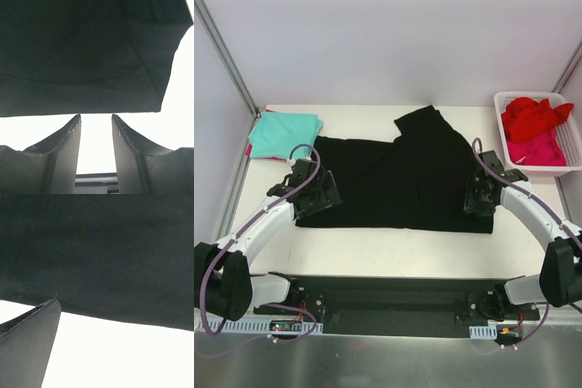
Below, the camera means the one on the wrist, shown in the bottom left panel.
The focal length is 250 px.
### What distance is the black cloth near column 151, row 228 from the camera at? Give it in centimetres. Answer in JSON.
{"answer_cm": 19.4}

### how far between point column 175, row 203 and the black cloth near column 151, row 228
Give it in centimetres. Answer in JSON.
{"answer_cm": 2.8}

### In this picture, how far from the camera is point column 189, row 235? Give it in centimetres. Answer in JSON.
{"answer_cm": 19.7}

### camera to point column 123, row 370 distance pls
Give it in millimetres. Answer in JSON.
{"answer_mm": 250}

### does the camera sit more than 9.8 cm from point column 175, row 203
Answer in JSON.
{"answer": true}

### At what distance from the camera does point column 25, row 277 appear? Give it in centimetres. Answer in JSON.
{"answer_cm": 20.3}

